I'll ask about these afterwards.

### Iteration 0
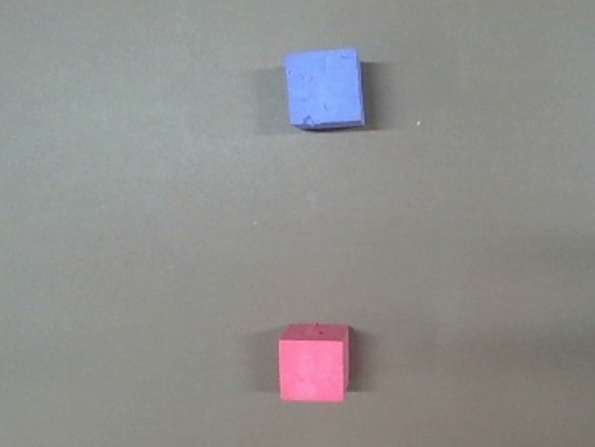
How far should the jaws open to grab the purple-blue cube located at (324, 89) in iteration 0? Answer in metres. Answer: 0.063 meters

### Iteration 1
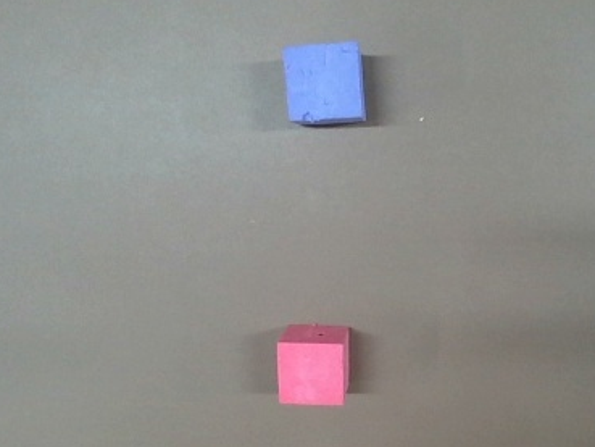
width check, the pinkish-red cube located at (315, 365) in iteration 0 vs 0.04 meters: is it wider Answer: Yes
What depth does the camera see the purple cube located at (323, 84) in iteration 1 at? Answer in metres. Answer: 0.507 meters
